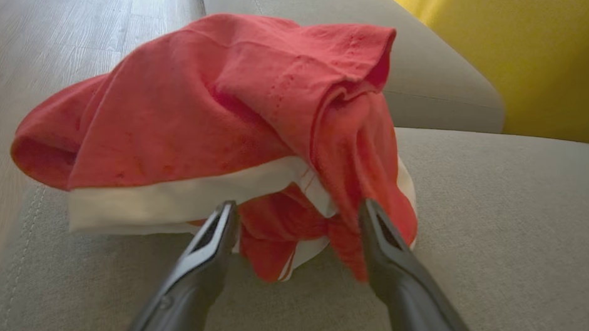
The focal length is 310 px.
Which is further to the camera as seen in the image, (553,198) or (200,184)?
(553,198)

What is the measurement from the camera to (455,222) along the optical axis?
0.28m

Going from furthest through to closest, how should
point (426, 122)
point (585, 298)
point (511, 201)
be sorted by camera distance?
point (426, 122) > point (511, 201) > point (585, 298)

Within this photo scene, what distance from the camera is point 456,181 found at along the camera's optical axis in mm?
327

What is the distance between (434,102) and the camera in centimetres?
54.8

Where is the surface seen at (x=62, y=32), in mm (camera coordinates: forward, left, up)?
(1030, 789, 451)

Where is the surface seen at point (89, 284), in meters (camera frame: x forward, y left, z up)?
(0.189, 0.125, -0.073)

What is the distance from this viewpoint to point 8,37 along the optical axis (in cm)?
93.2

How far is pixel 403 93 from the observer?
0.52 meters

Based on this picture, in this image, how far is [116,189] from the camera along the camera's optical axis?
0.469 feet

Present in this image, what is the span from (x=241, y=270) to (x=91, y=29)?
1.26m

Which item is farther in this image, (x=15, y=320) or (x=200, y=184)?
(x=15, y=320)

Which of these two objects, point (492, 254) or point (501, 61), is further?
point (501, 61)

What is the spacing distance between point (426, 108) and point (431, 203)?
1.006ft

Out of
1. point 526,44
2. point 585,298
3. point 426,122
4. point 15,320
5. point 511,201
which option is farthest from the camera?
point 526,44

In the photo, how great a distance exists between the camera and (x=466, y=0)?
824 millimetres

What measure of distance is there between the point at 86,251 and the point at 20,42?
1.11 meters

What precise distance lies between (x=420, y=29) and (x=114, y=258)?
818mm

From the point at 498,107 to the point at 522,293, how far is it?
0.49 meters

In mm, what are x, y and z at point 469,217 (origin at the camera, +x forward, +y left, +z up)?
(287, -161, -48)

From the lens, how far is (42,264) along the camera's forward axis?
19.9 cm

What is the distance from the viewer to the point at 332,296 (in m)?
0.20

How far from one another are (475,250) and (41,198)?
1.115 feet
